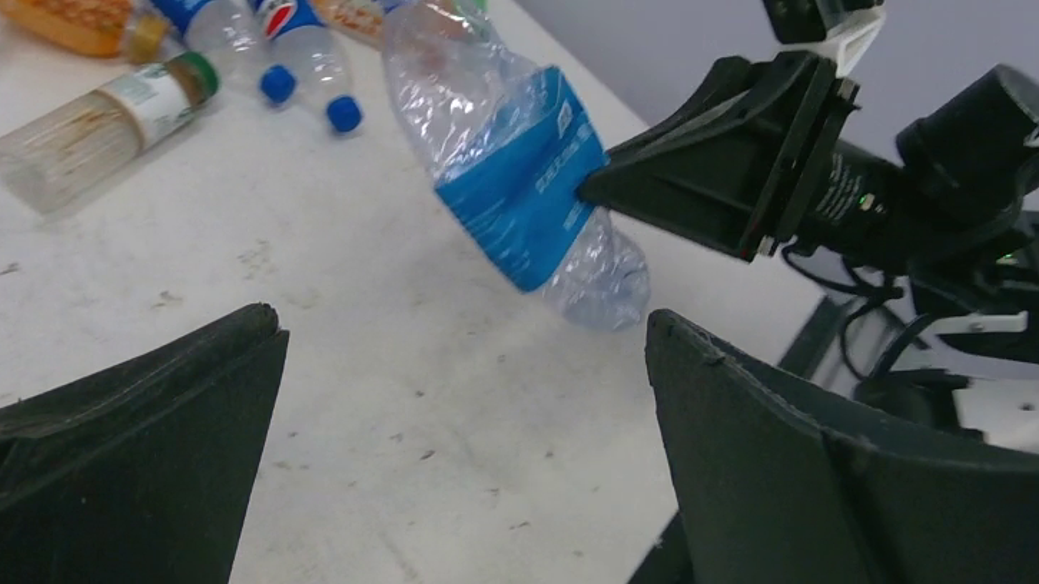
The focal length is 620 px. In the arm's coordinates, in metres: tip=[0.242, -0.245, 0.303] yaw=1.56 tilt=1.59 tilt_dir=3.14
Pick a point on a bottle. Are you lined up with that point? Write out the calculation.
Bottle: at (77, 143)
Where the gripper would land if lowered vertically: (279, 576)
Gap right in the picture ≈ -0.193 m
Gap up in the picture ≈ 0.235 m
Picture right, in the arm's axes = (cos(yaw), sin(yaw)) = (cos(1.56), sin(1.56)) = (0.011, 1.000)
Picture up, in the arm's axes = (-sin(yaw), cos(yaw)) = (-1.000, 0.011)
Move = gap right · picture right + gap up · picture up = -0.193 · (0.011, 1.000) + 0.235 · (-1.000, 0.011) = (-0.237, -0.190) m
Goal = tip + move = (0.242, -0.245) + (-0.237, -0.190) = (0.005, -0.435) m
Length of the move = √((-0.237)² + (-0.190)²) = 0.304 m
Lined up (within 0.02 m)? 0.304 ≥ 0.02, so no
